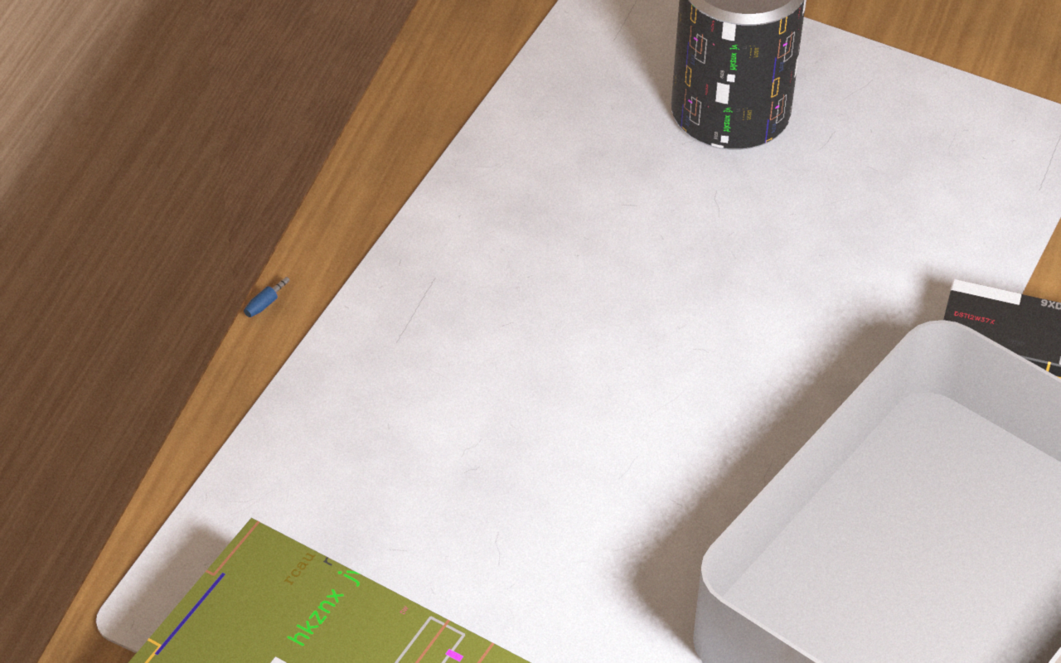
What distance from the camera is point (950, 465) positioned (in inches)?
52.18

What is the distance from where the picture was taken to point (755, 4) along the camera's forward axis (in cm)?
140.7

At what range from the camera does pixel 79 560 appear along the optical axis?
2.088m

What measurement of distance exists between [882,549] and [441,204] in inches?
13.65

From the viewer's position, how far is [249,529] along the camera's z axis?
4.129ft

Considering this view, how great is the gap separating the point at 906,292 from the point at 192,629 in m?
0.464

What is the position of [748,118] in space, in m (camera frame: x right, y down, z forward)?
(0.131, -0.128, 1.460)

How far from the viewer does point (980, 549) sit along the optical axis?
50.76 inches

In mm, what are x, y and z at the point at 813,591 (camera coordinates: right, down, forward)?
(147, 135, 1270)

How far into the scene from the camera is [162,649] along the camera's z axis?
1.210 meters

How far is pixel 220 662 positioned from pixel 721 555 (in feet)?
0.840

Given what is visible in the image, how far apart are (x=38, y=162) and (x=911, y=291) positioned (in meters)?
0.705

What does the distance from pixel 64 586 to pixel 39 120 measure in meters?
0.473

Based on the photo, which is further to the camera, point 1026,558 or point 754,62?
point 754,62

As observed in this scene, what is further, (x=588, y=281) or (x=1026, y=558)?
(x=588, y=281)

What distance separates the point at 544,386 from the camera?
1362mm

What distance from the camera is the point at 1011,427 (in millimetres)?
1337

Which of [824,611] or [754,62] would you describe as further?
[754,62]

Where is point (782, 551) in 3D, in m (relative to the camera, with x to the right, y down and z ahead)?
(0.133, 0.116, 1.286)

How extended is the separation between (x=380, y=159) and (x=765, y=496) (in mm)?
369

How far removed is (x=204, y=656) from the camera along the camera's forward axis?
3.961 ft
